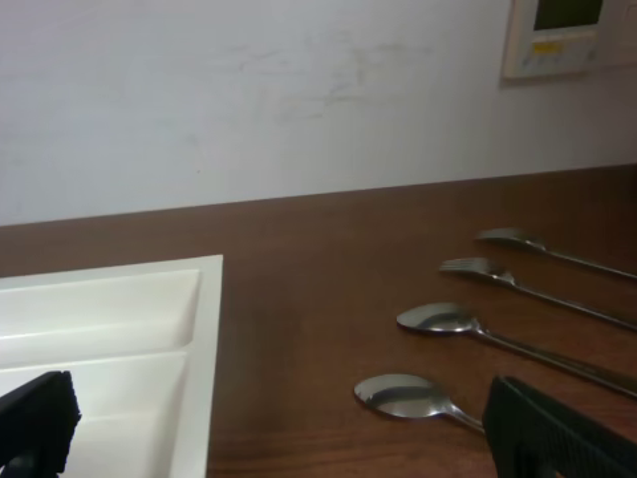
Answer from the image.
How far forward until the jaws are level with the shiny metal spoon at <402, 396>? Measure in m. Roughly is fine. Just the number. 0.16
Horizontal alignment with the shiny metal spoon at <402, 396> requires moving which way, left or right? right
